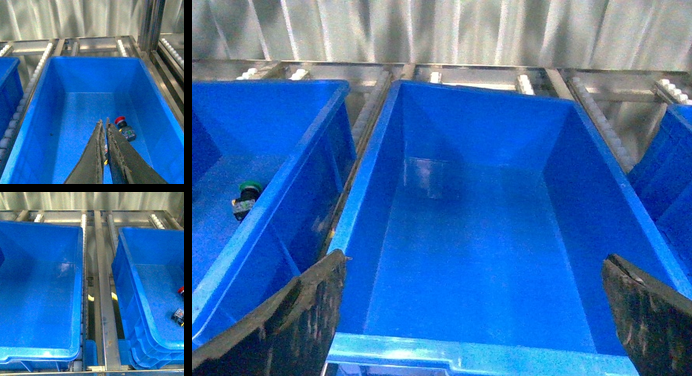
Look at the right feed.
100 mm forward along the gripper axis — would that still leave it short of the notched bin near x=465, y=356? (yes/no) No.
